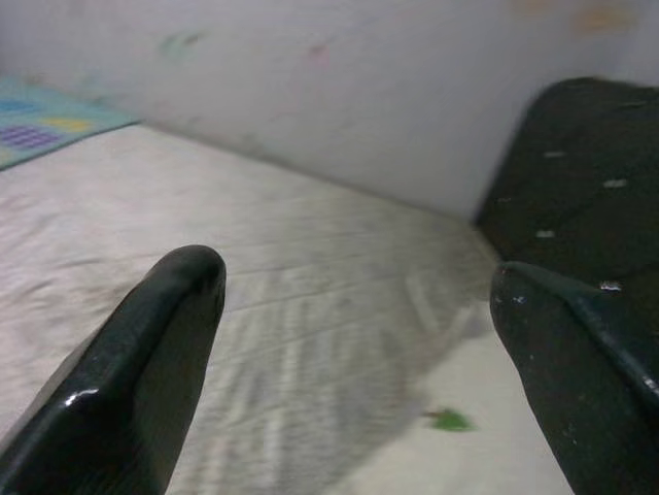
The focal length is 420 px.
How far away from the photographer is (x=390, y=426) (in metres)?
0.594

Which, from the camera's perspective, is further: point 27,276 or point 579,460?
point 27,276

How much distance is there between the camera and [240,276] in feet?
2.609

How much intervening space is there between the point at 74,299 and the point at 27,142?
62.9 centimetres

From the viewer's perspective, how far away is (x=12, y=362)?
0.501 m

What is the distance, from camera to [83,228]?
30.76 inches

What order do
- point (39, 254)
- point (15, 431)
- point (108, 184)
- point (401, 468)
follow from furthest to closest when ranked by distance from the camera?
point (108, 184) → point (39, 254) → point (401, 468) → point (15, 431)

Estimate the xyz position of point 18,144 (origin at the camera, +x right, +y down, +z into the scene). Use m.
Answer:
(-0.756, -0.244, 0.985)

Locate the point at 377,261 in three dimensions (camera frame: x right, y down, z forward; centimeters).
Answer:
(10.5, 3.5, 102.8)

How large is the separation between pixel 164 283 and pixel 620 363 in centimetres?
7.5

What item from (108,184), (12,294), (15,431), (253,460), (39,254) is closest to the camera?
(15,431)

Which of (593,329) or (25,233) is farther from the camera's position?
(25,233)

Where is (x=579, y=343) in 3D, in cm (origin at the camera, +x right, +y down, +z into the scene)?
(4.0, 1.6, 6.9)

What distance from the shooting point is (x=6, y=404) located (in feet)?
1.489

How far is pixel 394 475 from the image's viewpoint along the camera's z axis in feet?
1.384

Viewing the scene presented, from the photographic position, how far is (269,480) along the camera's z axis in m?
0.468

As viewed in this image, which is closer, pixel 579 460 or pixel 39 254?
pixel 579 460

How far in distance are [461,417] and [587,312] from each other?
44.4 centimetres

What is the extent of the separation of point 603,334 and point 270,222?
99.5 centimetres

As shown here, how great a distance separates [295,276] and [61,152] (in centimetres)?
69.3

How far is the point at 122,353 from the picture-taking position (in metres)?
0.060

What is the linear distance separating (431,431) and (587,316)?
432 mm

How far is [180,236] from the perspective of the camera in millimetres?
854
